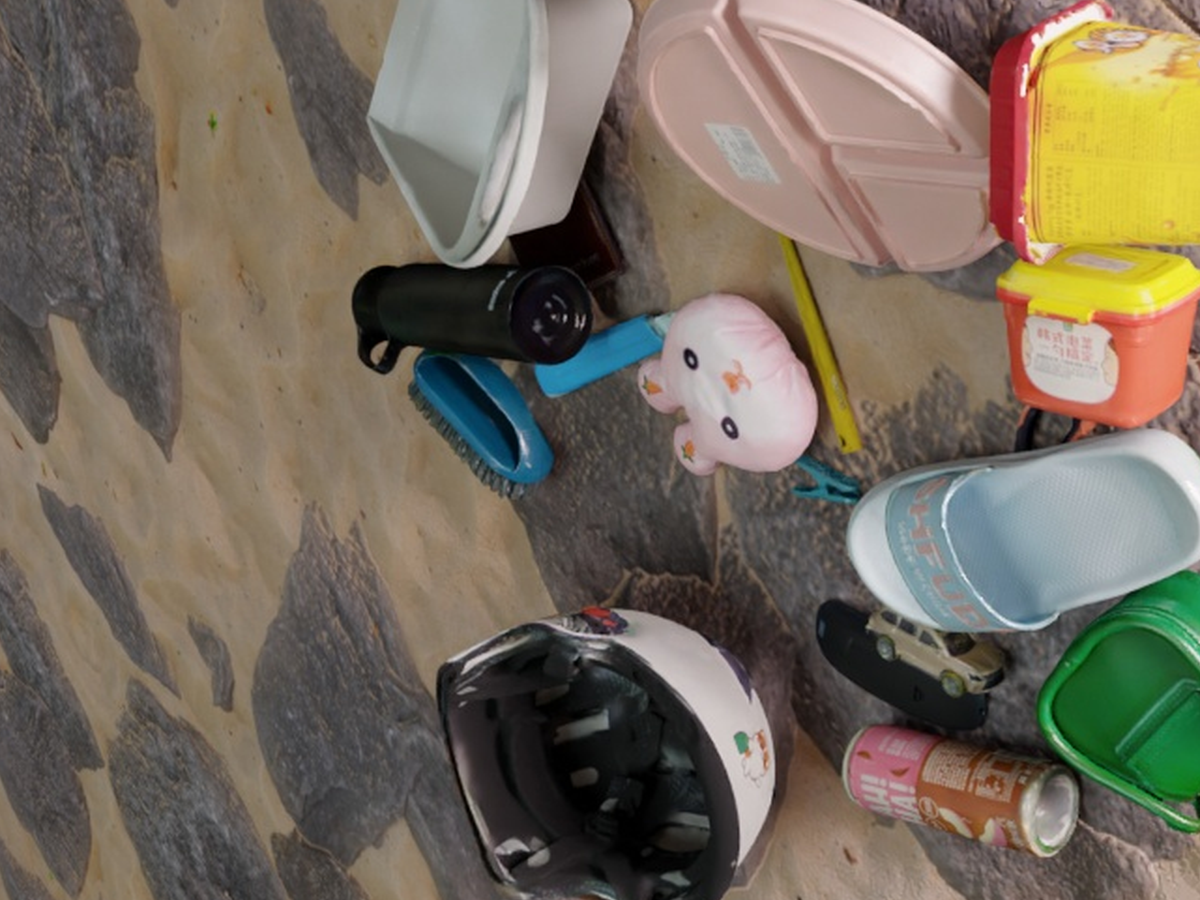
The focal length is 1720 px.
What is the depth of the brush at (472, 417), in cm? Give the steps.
Edges: (426, 353), (539, 483)
Real size across the line of sight ≈ 13.0 cm
Size in pixels = sqrt((539 - 426)^2 + (483 - 353)^2) = 172 px
Depth = focal length * real size / size in pixels = 1720 * 13.0 / 172 = 130.0 cm
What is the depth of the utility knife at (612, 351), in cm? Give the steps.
Edges: (535, 380), (675, 317)
Real size across the line of sight ≈ 10.5 cm
Size in pixels = sqrt((675 - 535)^2 + (380 - 317)^2) = 154 px
Depth = focal length * real size / size in pixels = 1720 * 10.5 / 154 = 117.3 cm
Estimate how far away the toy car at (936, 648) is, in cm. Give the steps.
Edges: (866, 630), (1006, 672)
Real size across the line of sight ≈ 9.0 cm
Size in pixels = sqrt((1006 - 866)^2 + (672 - 630)^2) = 146 px
Depth = focal length * real size / size in pixels = 1720 * 9.0 / 146 = 106.0 cm
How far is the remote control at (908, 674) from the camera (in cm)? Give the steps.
Edges: (818, 644), (988, 692)
Real size across the line of sight ≈ 11.4 cm
Size in pixels = sqrt((988 - 818)^2 + (692 - 644)^2) = 177 px
Depth = focal length * real size / size in pixels = 1720 * 11.4 / 177 = 110.8 cm
